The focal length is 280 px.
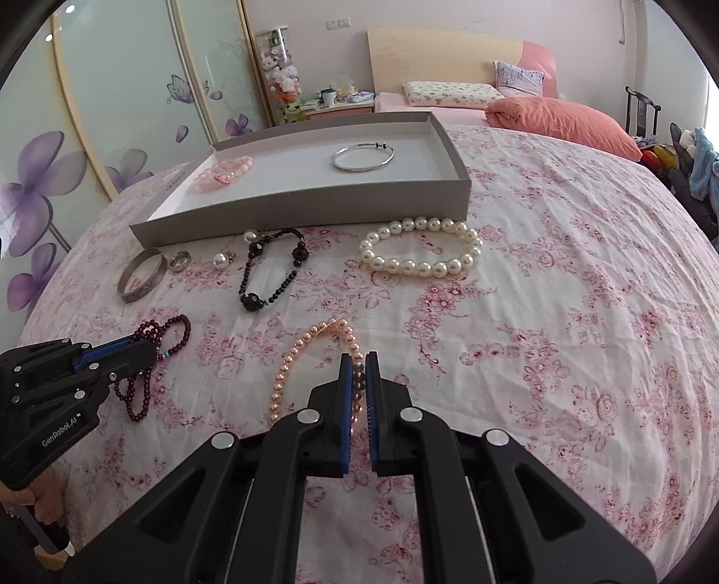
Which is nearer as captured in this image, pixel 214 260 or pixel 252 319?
pixel 252 319

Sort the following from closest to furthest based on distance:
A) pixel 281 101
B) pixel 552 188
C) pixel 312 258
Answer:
1. pixel 312 258
2. pixel 552 188
3. pixel 281 101

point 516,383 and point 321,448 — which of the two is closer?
point 321,448

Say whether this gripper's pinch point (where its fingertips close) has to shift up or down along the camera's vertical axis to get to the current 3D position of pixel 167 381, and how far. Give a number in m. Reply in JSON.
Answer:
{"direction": "down", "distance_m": 0.019}

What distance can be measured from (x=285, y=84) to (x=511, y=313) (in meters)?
2.138

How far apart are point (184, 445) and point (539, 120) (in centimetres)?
125.4

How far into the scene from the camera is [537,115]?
745mm

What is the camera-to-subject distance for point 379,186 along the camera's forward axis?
0.173 m

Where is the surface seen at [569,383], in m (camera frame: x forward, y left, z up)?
(0.104, -0.106, -0.047)

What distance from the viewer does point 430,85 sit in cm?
142.0

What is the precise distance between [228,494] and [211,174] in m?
0.380

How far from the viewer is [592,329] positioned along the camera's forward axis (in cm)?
11.9

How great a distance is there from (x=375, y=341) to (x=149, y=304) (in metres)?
0.184

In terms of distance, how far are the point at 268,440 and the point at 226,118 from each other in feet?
6.139

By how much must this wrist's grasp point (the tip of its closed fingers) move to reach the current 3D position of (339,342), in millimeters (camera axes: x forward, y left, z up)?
(12, 11, 10)

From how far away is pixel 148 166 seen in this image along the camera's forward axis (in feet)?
2.792

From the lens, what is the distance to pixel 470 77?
1452mm

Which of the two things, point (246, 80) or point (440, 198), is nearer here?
point (440, 198)

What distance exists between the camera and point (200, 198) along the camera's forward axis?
0.928 feet

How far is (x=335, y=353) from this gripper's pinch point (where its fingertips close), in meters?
0.016

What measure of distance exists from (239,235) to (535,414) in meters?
0.240

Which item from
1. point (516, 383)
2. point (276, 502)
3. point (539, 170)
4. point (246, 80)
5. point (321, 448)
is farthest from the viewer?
point (246, 80)

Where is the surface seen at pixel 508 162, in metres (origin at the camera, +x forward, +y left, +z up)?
(0.252, -0.167, 0.143)

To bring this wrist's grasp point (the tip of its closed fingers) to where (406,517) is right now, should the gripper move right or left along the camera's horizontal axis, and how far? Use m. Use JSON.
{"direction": "right", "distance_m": 0.018}

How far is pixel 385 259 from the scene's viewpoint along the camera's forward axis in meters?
0.172

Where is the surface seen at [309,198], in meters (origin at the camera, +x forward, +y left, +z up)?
(0.184, 0.034, 0.065)

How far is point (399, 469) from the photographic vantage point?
0.066 m
